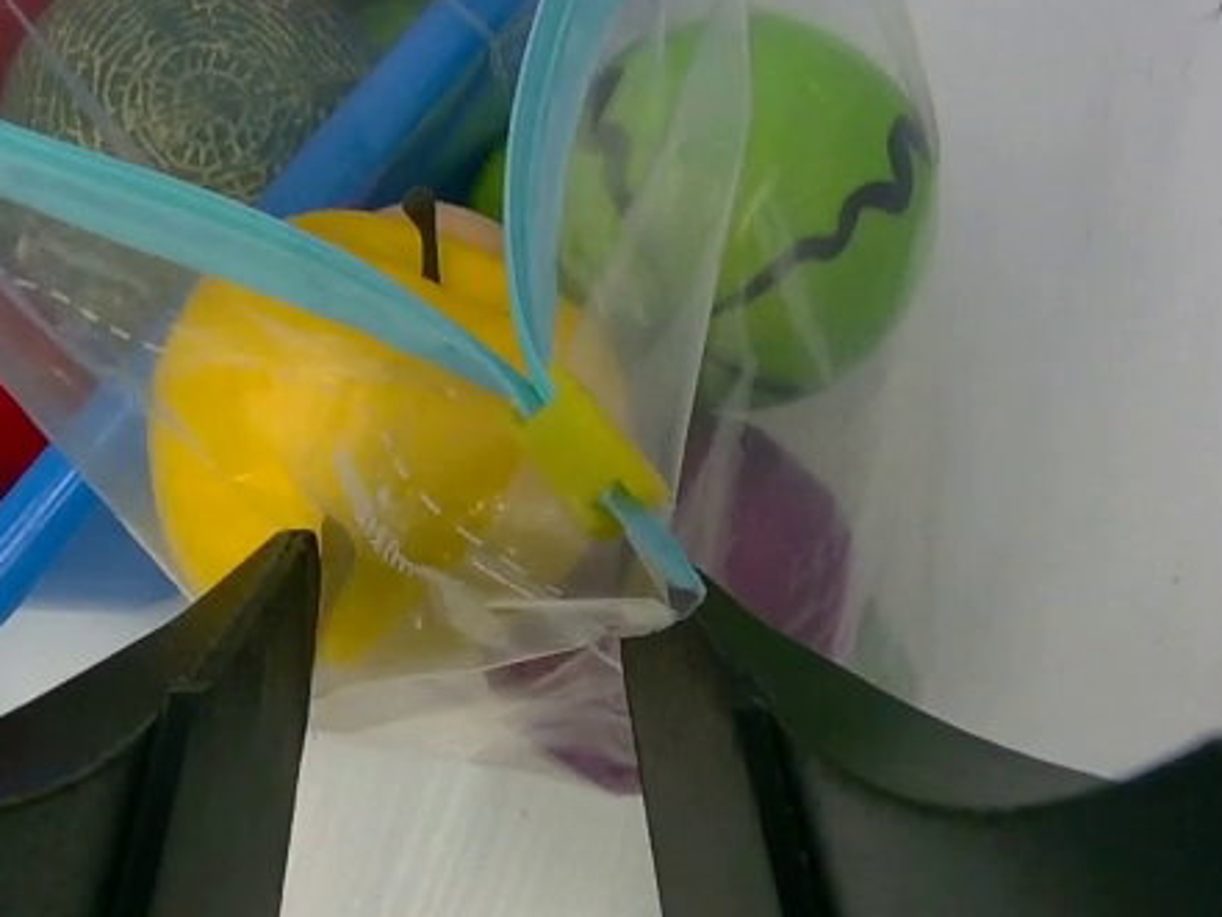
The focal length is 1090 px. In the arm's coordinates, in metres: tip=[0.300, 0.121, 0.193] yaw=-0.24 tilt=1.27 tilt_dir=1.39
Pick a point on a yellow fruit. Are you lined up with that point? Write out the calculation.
Yellow fruit: at (295, 422)
Where the gripper would land, going straight down: (464, 560)
Gap right in the image ≈ -0.018 m
Gap up in the image ≈ 0.013 m
Image right, in the arm's axes = (cos(yaw), sin(yaw)) = (cos(-0.24), sin(-0.24)) = (0.971, -0.238)
Image up, in the arm's axes = (-sin(yaw), cos(yaw)) = (0.238, 0.971)
Move = gap right · image right + gap up · image up = -0.018 · (0.971, -0.238) + 0.013 · (0.238, 0.971) = (-0.014, 0.017) m
Target = tip + move = (0.300, 0.121) + (-0.014, 0.017) = (0.286, 0.138) m
Length of the move = √((-0.014)² + 0.017²) = 0.022 m
Lined up (within 0.02 m)? 0.022 ≥ 0.02, so no
